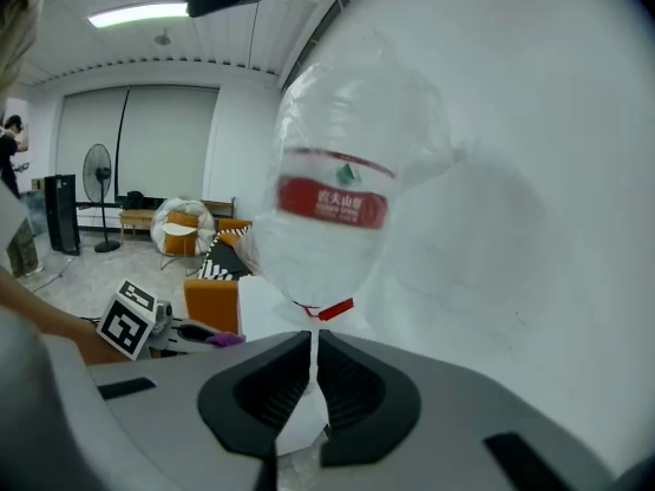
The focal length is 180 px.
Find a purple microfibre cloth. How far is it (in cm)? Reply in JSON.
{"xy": [222, 339], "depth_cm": 22.9}
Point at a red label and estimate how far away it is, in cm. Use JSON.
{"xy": [309, 198], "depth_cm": 26.1}
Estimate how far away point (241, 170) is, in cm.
265.6
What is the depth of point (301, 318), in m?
0.364
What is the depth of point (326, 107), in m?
0.232
